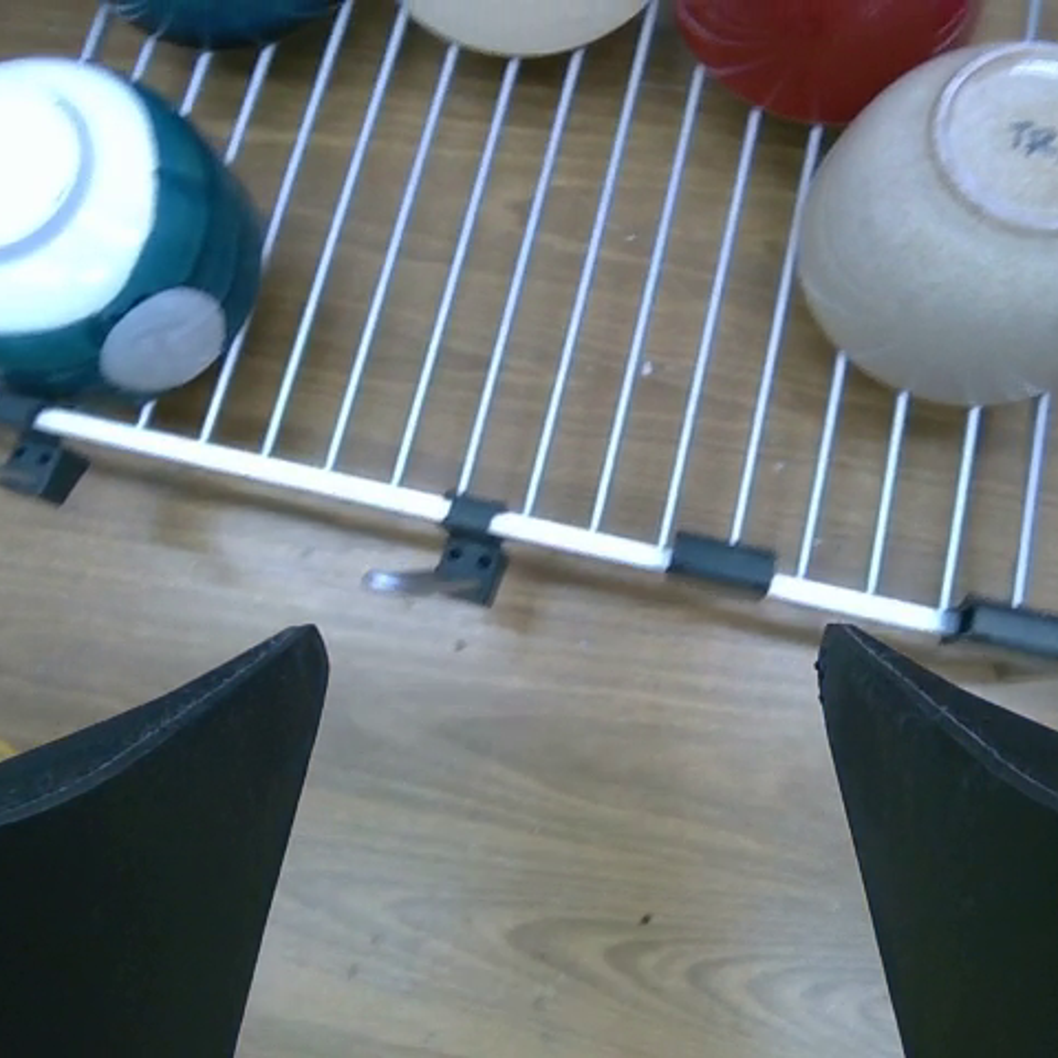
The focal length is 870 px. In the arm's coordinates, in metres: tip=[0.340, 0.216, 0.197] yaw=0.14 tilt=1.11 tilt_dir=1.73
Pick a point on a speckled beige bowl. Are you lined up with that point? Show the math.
Speckled beige bowl: at (986, 210)
Where the gripper would land if it went straight down: (609, 697)
Gap right in the picture ≈ 0.111 m
Gap up in the picture ≈ 0.127 m
Picture right, in the arm's axes = (cos(yaw), sin(yaw)) = (cos(0.14), sin(0.14)) = (0.990, 0.140)
Picture up, in the arm's axes = (-sin(yaw), cos(yaw)) = (-0.140, 0.990)
Move = gap right × picture right + gap up × picture up = 0.111 × (0.990, 0.140) + 0.127 × (-0.140, 0.990) = (0.092, 0.141) m
Goal = tip + move = (0.340, 0.216) + (0.092, 0.141) = (0.432, 0.357) m
Distance to move = √(0.092² + 0.141²) = 0.168 m
Lined up (within 0.02 m)? 0.168 ≥ 0.02, so no
